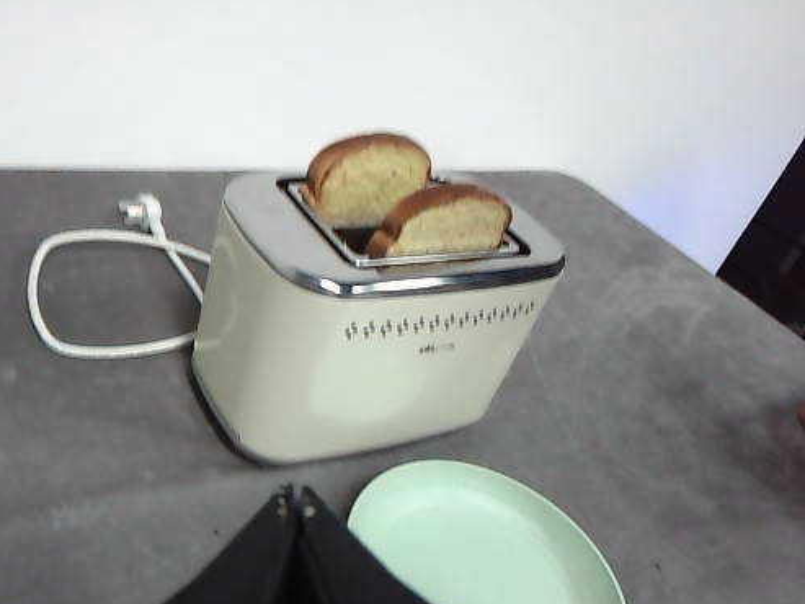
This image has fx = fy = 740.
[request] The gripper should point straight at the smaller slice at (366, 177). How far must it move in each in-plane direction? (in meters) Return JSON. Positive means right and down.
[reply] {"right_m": 0.051, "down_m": -0.011}
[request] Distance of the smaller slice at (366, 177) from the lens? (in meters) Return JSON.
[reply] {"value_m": 0.529}
